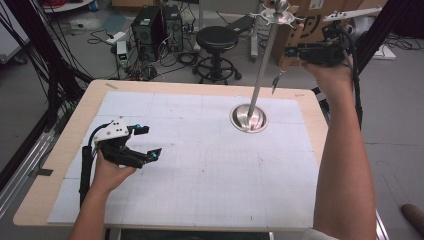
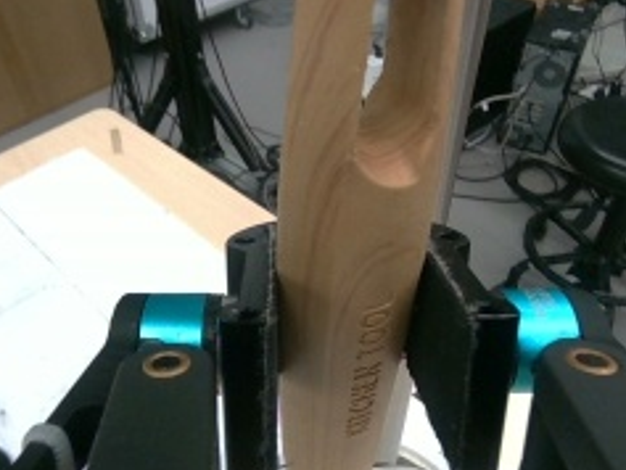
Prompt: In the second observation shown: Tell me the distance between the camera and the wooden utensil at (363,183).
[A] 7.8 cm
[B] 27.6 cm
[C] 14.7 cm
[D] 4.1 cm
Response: [A] 7.8 cm

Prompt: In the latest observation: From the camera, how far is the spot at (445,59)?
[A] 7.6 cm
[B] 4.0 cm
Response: [A] 7.6 cm

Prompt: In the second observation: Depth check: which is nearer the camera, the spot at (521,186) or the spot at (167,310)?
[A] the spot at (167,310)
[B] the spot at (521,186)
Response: [A] the spot at (167,310)

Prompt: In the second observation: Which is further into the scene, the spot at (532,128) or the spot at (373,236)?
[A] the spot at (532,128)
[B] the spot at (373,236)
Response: [A] the spot at (532,128)

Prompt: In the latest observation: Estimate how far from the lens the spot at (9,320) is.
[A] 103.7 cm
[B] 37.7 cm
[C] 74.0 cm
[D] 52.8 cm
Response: [D] 52.8 cm

